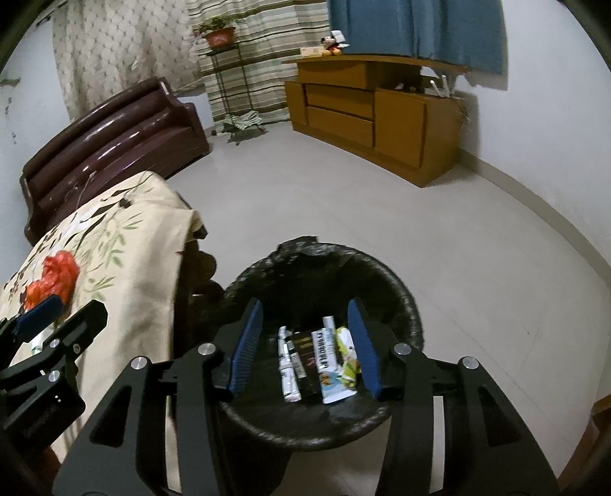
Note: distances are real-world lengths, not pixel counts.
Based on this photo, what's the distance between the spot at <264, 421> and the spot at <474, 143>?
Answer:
171.4cm
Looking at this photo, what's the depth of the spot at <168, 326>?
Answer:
17.9cm
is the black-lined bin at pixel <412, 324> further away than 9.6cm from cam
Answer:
yes
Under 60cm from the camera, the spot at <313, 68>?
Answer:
no
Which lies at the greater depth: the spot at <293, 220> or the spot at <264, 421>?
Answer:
the spot at <293, 220>
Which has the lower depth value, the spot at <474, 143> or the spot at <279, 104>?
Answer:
the spot at <474, 143>
